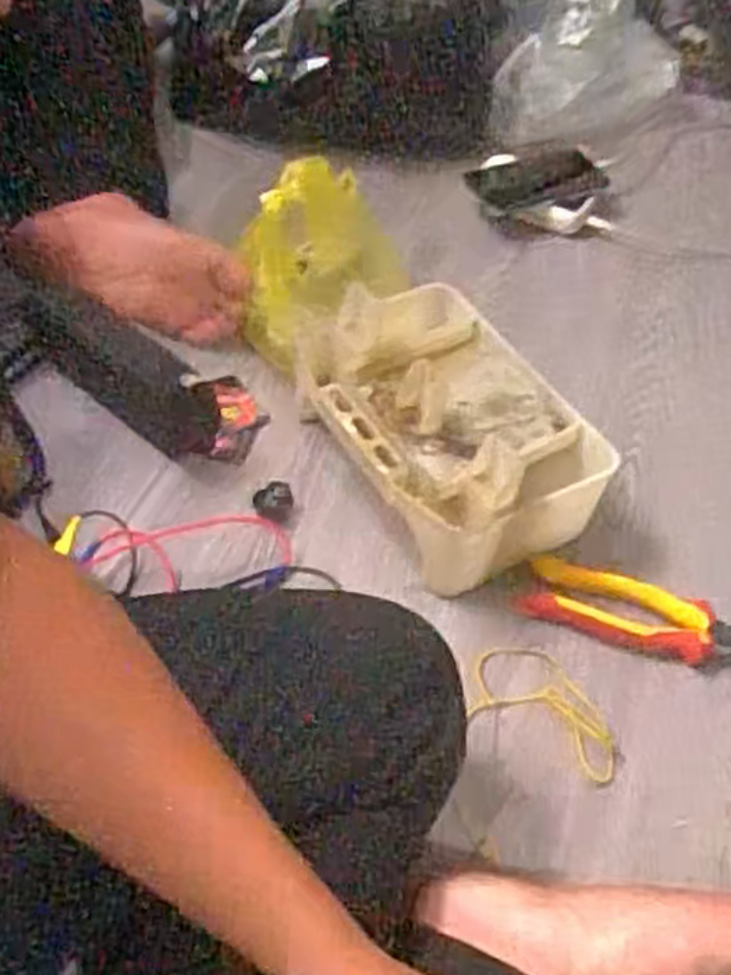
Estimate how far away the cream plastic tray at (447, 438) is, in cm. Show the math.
Edges: (322, 318), (555, 549)
Actual size ≈ 26.6 cm
Apparent size = sqrt((555 - 322)^2 + (549 - 318)^2) = 328 px
Focal length ≈ 980 px
Distance from the camera = focal length * actual size / apparent size = 980 * 26.6 / 328 = 79.5 cm
